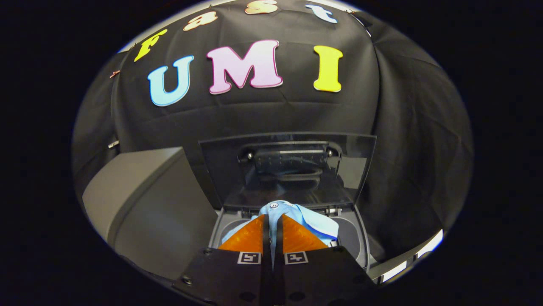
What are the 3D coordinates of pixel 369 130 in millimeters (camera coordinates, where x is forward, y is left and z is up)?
(667, -562, 190)

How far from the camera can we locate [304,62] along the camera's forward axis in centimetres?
49.4

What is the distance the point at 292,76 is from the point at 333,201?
23.93 inches

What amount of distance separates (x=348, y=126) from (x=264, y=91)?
1.584 feet

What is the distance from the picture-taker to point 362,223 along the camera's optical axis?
261 millimetres

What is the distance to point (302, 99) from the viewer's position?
0.600 meters

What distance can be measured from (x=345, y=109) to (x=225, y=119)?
61.9 cm

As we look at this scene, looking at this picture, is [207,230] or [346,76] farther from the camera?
[346,76]

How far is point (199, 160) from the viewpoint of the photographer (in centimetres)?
72.8

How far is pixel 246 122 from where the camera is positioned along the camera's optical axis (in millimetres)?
649

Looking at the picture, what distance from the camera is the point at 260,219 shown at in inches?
4.99

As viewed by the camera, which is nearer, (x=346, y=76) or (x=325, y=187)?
(x=325, y=187)

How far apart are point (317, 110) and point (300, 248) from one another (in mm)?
680

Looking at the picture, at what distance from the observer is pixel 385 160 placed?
0.604m

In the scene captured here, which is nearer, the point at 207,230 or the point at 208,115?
the point at 207,230

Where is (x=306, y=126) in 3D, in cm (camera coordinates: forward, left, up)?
(67.2, -16.2, 18.7)

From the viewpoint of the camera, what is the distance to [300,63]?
0.496 metres
